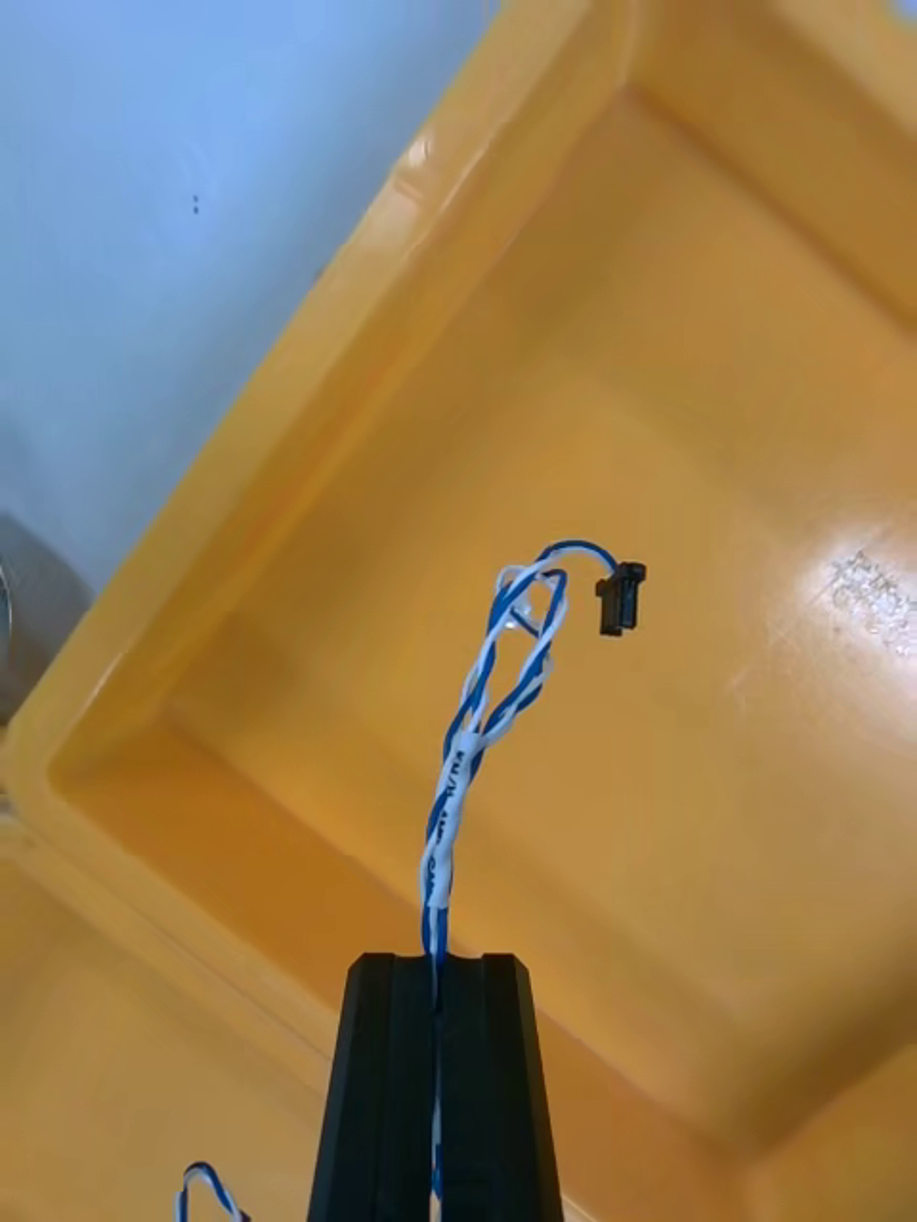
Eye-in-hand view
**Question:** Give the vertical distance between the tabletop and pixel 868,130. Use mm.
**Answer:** 44 millimeters

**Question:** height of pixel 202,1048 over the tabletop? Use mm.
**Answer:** 0 millimeters

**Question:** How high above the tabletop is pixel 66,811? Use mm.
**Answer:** 65 millimeters

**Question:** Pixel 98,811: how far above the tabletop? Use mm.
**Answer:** 59 millimeters

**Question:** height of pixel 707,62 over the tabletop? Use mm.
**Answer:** 27 millimeters

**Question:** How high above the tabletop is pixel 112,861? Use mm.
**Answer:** 65 millimeters

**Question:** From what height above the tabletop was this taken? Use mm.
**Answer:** 258 millimeters

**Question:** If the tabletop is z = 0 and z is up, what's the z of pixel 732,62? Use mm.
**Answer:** 33 millimeters

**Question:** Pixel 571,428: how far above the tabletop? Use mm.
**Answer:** 0 millimeters

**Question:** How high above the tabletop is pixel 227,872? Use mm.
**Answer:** 44 millimeters

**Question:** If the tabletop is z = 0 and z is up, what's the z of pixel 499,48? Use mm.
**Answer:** 58 millimeters

